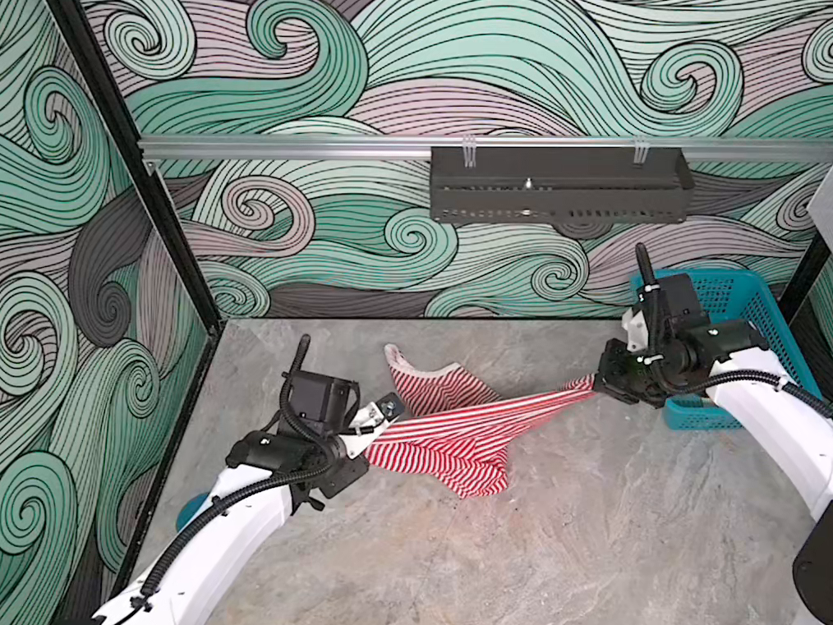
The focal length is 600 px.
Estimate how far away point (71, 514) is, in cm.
84.5
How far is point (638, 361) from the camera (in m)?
0.753
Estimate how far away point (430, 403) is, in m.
1.081
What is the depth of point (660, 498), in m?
0.975
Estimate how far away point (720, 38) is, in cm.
85.9
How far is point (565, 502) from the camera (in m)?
0.976
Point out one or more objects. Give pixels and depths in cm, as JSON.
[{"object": "black perforated metal shelf", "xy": [640, 182], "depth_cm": 97.0}]
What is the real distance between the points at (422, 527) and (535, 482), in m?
0.202
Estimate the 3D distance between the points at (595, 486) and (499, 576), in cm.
22.5
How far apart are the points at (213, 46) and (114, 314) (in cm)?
43.3
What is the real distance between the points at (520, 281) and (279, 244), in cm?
47.2
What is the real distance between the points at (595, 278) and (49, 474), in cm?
96.9
